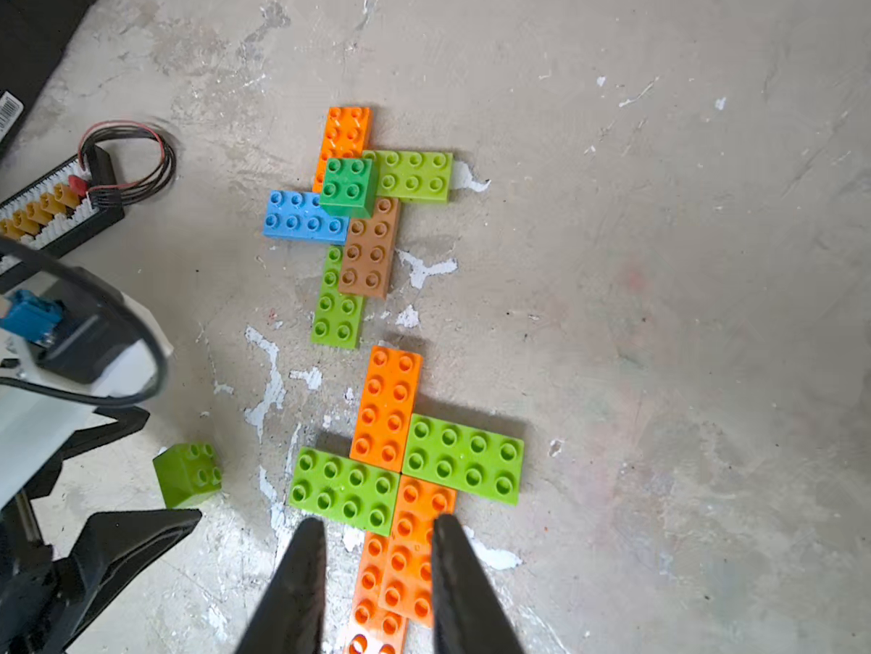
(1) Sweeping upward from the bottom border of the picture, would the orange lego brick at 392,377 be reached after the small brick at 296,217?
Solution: No.
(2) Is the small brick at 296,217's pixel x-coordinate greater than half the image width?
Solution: No.
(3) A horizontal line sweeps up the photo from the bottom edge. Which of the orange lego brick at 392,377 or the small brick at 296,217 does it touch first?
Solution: The orange lego brick.
